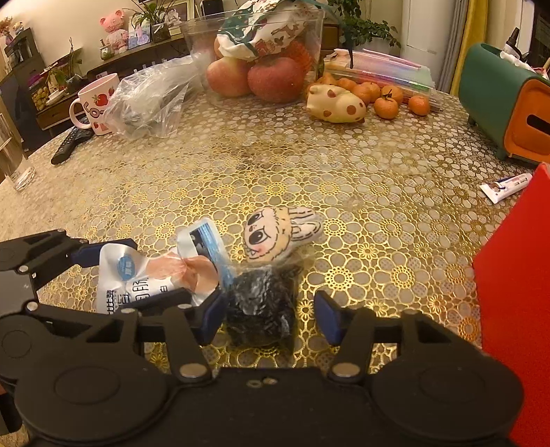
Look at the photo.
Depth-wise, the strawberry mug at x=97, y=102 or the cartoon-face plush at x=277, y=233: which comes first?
cartoon-face plush
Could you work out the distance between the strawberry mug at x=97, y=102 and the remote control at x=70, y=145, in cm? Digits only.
11
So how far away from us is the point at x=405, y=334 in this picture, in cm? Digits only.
7
